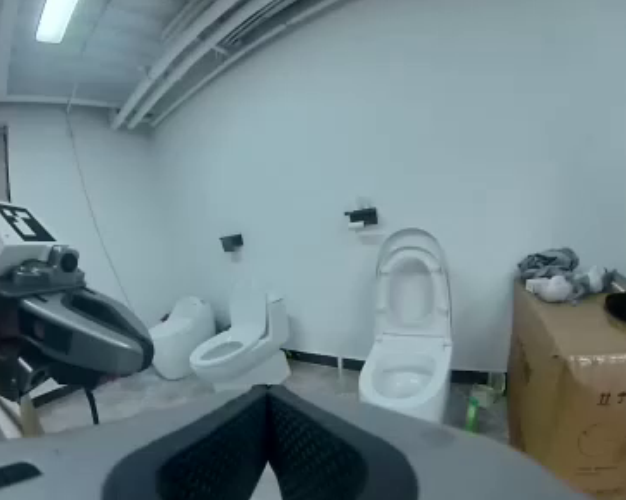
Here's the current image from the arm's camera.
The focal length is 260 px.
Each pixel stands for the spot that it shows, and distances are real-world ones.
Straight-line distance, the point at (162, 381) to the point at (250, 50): 295.3 centimeters.
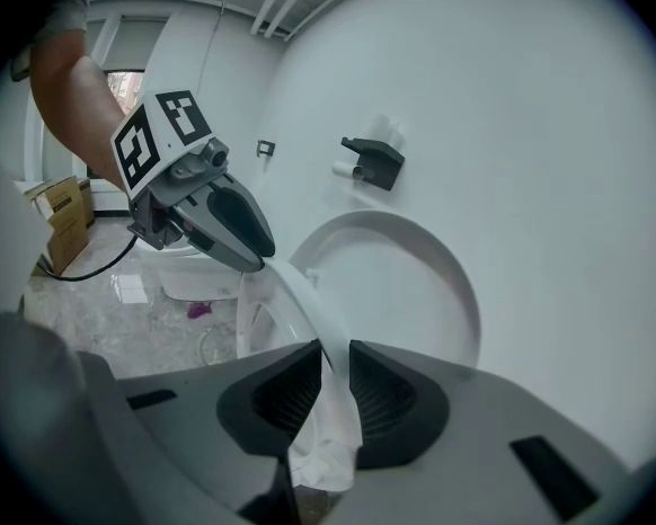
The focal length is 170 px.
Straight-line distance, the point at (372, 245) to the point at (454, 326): 16.1 centimeters.
